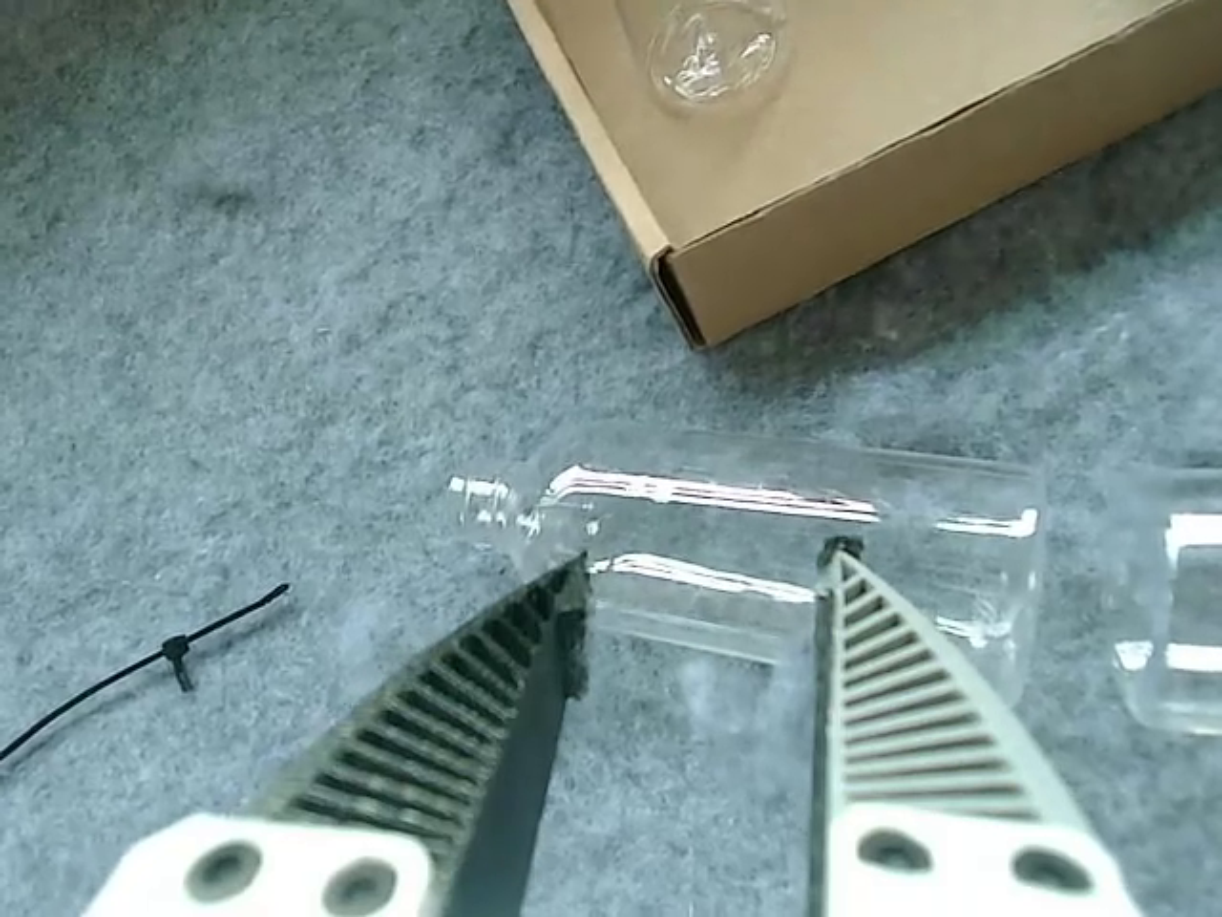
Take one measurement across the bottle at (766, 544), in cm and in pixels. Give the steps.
True size ≈ 12.8 cm
Edges: (451, 496), (1038, 587)
Size in the image = √((1038 − 451)² + (587 − 496)²) = 594 px
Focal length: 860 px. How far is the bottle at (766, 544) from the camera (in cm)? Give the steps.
Depth = focal length × true size / size in the image = 860 × 12.8 / 594 = 18.5 cm
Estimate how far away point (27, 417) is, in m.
0.264
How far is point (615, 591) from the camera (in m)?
0.189
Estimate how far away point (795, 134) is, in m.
0.209
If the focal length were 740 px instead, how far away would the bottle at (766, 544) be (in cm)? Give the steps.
Depth = focal length × true size / size in the image = 740 × 12.8 / 594 = 15.9 cm
